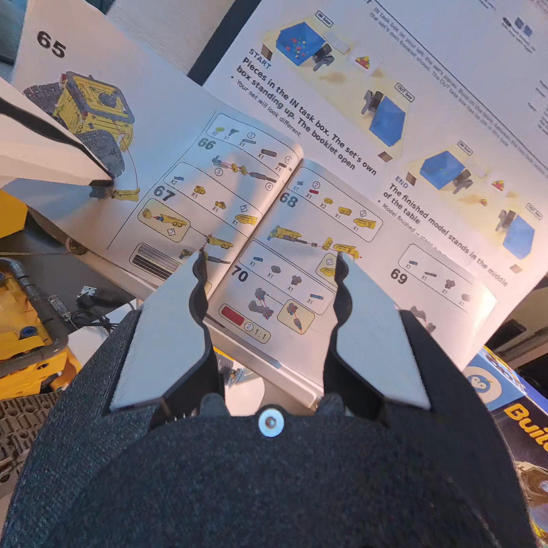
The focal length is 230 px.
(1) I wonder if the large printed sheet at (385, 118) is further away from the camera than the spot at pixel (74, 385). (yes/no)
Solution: Yes
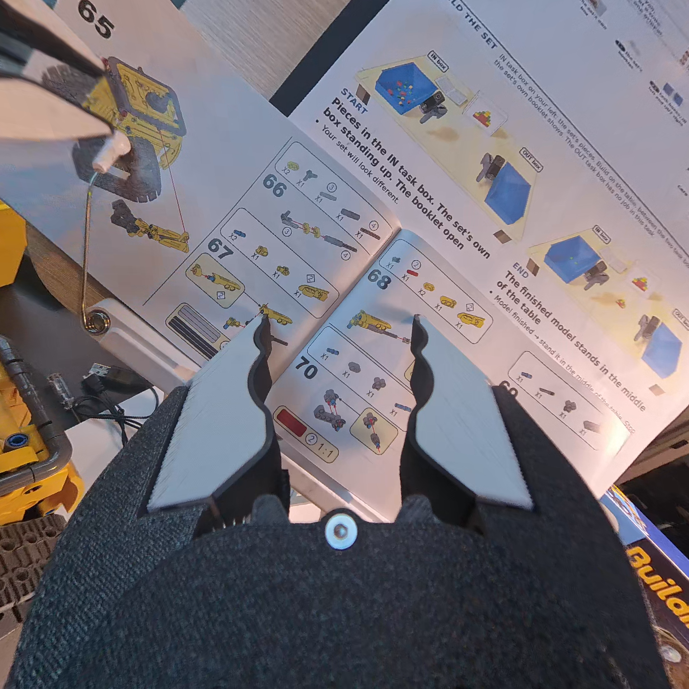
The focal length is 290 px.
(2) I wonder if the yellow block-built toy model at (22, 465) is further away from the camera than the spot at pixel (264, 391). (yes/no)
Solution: Yes
